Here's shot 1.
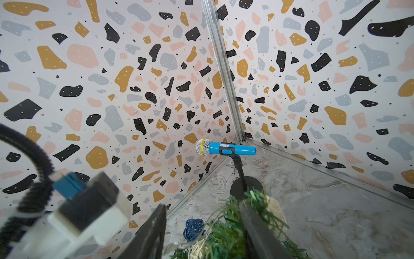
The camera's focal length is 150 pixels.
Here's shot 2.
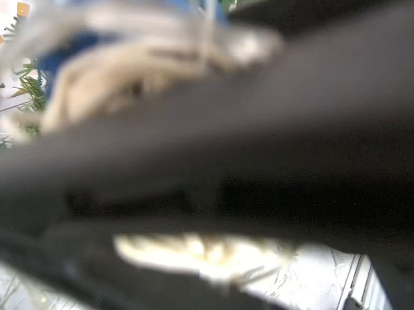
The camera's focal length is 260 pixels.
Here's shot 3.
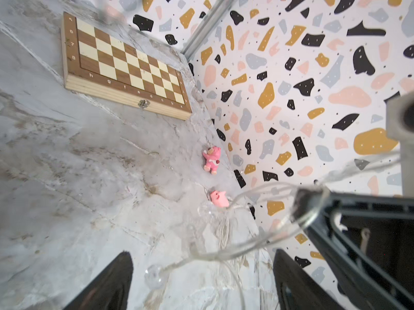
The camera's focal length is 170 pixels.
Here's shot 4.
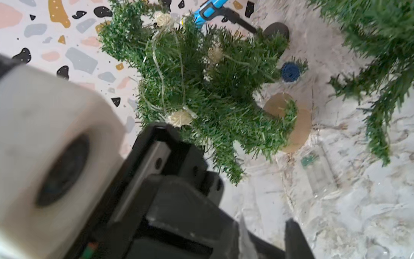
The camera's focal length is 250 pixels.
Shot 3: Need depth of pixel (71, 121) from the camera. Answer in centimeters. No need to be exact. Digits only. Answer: 25
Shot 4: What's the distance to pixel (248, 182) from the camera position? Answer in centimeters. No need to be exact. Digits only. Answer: 60
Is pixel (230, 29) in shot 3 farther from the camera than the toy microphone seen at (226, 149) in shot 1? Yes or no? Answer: Yes
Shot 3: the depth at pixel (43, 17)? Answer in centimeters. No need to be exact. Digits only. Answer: 28
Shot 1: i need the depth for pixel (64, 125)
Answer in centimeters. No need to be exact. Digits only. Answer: 38
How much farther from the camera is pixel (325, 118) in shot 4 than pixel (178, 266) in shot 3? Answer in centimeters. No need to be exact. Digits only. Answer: 18
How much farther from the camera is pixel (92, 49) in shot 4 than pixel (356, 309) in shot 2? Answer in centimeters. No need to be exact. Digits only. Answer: 18
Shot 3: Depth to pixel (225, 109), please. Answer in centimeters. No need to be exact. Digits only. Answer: 56
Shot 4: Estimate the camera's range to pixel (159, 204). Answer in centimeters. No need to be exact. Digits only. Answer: 12
